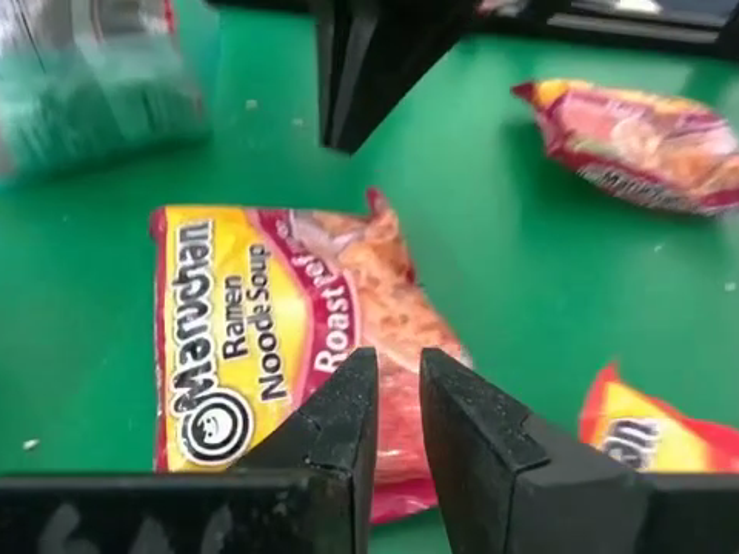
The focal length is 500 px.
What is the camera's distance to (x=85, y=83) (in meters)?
0.235

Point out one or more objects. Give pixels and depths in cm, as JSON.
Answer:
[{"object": "packet", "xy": [274, 325], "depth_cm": 16.7}]

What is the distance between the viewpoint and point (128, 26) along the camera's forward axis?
0.233 metres

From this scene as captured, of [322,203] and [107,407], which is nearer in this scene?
[107,407]

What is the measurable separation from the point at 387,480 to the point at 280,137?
0.744ft

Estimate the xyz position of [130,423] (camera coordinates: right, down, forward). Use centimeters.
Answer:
(-8.5, 5.2, 17.3)

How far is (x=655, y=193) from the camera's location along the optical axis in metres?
0.291

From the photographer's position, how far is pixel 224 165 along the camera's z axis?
283 millimetres

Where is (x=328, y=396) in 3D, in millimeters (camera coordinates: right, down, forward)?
(-7, 19, 80)

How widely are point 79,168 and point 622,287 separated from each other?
292 mm

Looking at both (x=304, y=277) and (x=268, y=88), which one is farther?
(x=268, y=88)

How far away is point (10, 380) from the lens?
17.7 centimetres

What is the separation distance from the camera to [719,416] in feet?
0.690

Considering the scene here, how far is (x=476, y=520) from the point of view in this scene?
7.2cm

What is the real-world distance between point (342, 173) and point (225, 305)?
0.475ft

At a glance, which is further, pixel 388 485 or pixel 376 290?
pixel 376 290

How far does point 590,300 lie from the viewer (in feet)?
0.812

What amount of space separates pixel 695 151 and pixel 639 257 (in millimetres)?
88
